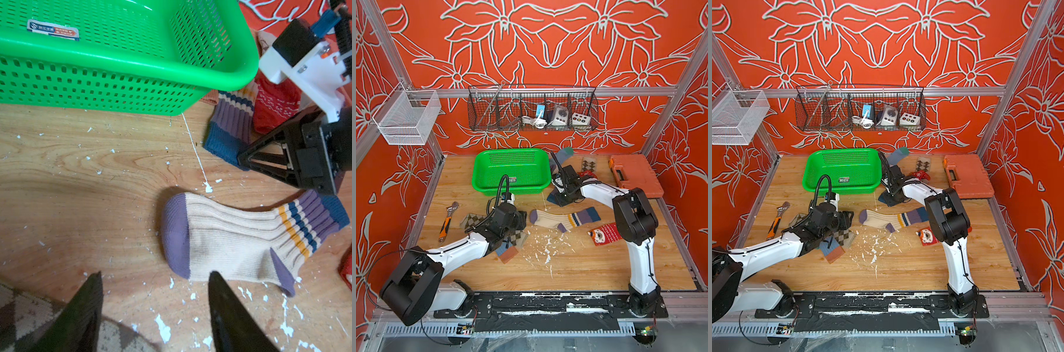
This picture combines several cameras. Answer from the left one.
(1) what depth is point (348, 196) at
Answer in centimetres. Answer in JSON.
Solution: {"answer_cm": 37.2}
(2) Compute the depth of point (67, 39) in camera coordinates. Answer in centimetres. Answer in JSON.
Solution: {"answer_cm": 10.7}
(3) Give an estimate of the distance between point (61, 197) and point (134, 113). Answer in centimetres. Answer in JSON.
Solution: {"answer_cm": 11.8}
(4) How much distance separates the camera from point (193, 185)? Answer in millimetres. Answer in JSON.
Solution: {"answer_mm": 235}
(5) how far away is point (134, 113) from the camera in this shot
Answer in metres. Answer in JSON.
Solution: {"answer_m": 0.225}
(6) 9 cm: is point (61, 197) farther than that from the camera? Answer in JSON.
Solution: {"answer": true}
